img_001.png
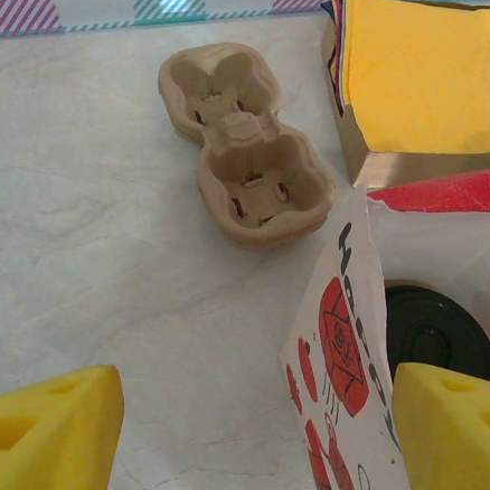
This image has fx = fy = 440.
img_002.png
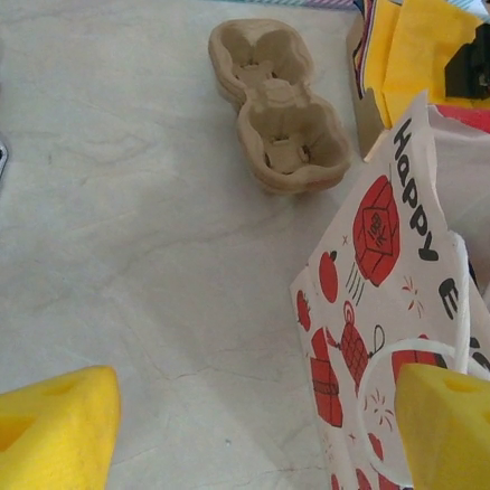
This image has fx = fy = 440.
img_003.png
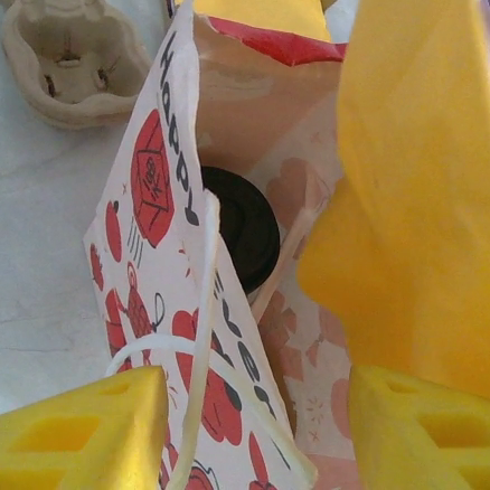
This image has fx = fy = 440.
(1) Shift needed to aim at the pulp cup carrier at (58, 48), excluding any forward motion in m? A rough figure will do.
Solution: 0.16 meters left and 0.04 meters up
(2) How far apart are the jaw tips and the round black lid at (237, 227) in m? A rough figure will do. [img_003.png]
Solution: about 0.18 meters
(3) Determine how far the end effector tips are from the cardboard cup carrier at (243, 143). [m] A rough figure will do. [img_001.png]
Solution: about 0.31 meters
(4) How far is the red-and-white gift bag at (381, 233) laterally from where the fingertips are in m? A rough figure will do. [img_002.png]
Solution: 0.07 meters right
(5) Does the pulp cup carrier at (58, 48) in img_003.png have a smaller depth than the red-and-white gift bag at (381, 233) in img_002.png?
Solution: nope
